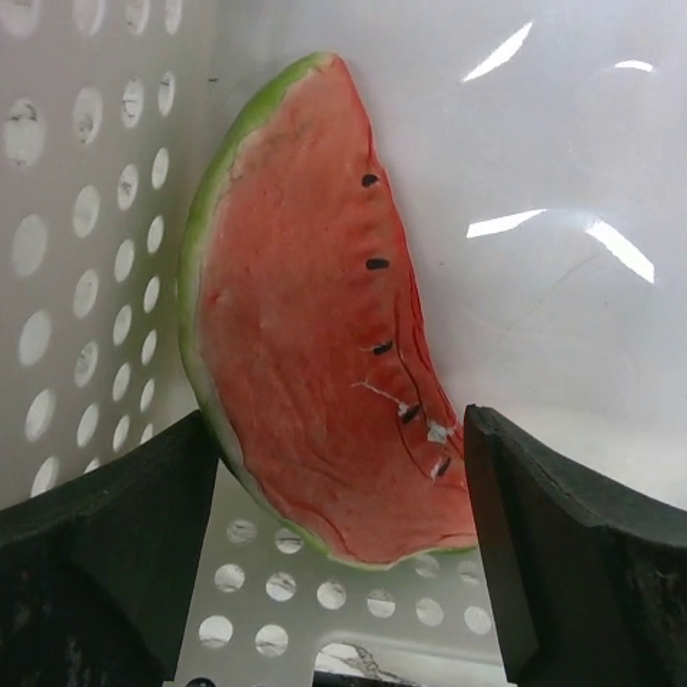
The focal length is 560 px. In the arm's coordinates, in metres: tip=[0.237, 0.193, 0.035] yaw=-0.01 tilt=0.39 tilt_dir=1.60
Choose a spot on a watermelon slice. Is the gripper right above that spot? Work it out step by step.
Watermelon slice: pixel (327, 408)
Spot straight below the gripper: (343, 421)
Error right in the picture ~ -0.002 m
Error up in the picture ~ 0.013 m
Picture right, in the arm's axes = (cos(yaw), sin(yaw)) = (cos(-0.01), sin(-0.01)) = (1.000, -0.010)
Picture up, in the arm's axes = (-sin(yaw), cos(yaw)) = (0.010, 1.000)
Move = error right * picture right + error up * picture up = -0.002 * (1.000, -0.010) + 0.013 * (0.010, 1.000) = (-0.002, 0.013) m
Goal = tip + move = (0.237, 0.193) + (-0.002, 0.013) = (0.235, 0.206) m
Distance to move = sqrt((-0.002)**2 + 0.013**2) = 0.013 m
Lined up (within 0.02 m)? 0.013 < 0.02, so yes
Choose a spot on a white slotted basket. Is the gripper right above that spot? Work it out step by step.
White slotted basket: pixel (63, 122)
Spot straight below the gripper: (343, 421)
Error right in the picture ~ -0.032 m
Error up in the picture ~ 0.079 m
Picture right, in the arm's axes = (cos(yaw), sin(yaw)) = (cos(-0.01), sin(-0.01)) = (1.000, -0.010)
Picture up, in the arm's axes = (-sin(yaw), cos(yaw)) = (0.010, 1.000)
Move = error right * picture right + error up * picture up = -0.032 * (1.000, -0.010) + 0.079 * (0.010, 1.000) = (-0.031, 0.079) m
Goal = tip + move = (0.237, 0.193) + (-0.031, 0.079) = (0.206, 0.272) m
Distance to move = sqrt((-0.031)**2 + 0.079**2) = 0.085 m
Lined up (within 0.02 m)? 0.085 >= 0.02, so no
